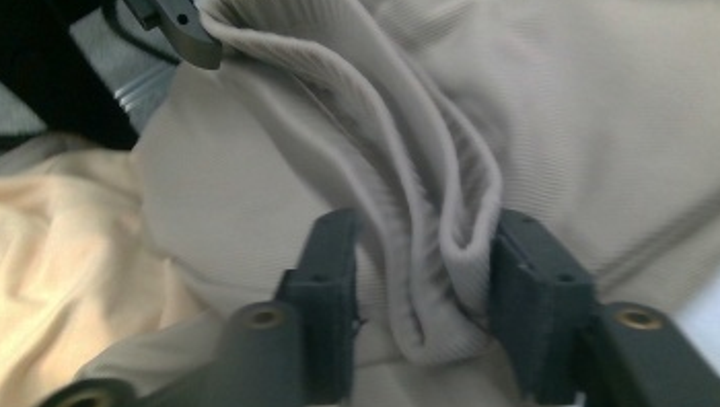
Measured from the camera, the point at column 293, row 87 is 14.5 centimetres away.
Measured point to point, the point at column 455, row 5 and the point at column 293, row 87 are 5.6 centimetres apart.
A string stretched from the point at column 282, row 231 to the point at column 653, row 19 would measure 11.7 centimetres.
